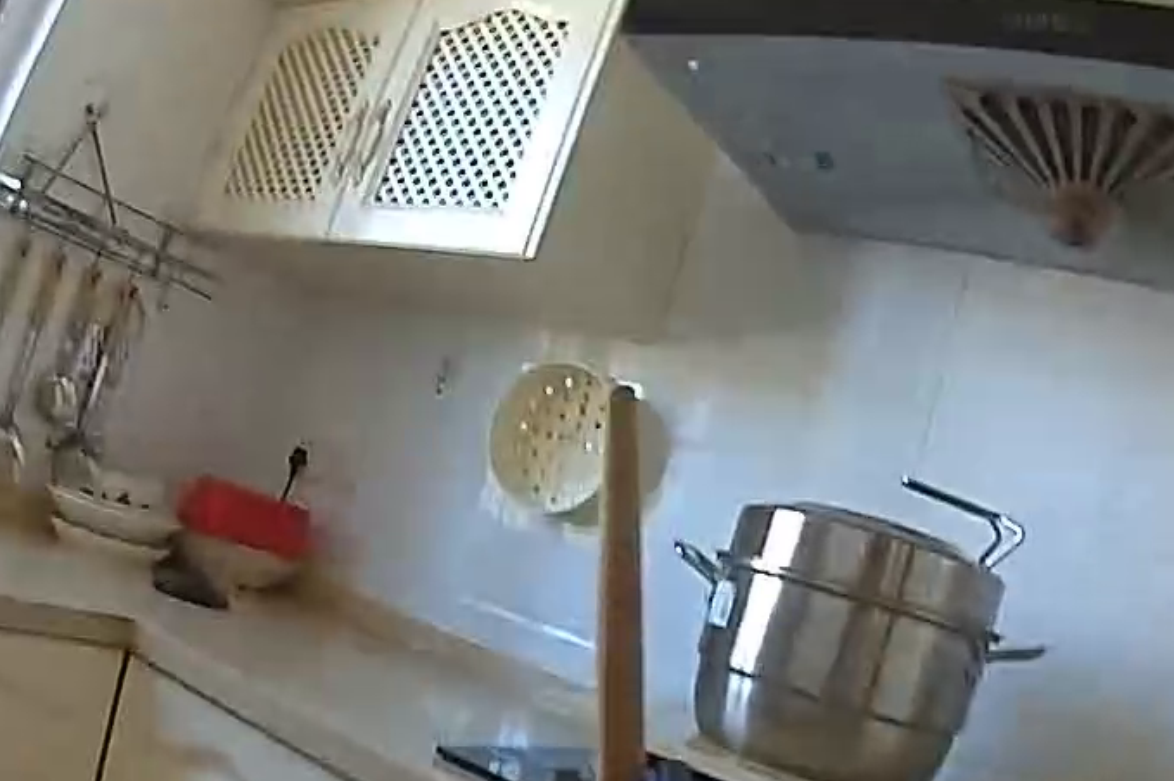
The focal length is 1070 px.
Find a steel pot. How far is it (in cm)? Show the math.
Location: (842, 654)
Endpoints: (697, 672), (993, 626)
Size in pixels = √((993 − 697)² + (672 − 626)²) = 300 px
Actual size ≈ 28.3 cm
Distance from the camera = focal length × actual size / size in pixels = 1070 × 28.3 / 300 = 100.9 cm
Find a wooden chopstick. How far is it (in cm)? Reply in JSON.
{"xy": [621, 590], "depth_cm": 14.5}
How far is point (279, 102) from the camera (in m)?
1.581
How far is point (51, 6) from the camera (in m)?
1.327
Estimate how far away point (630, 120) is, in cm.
133.5
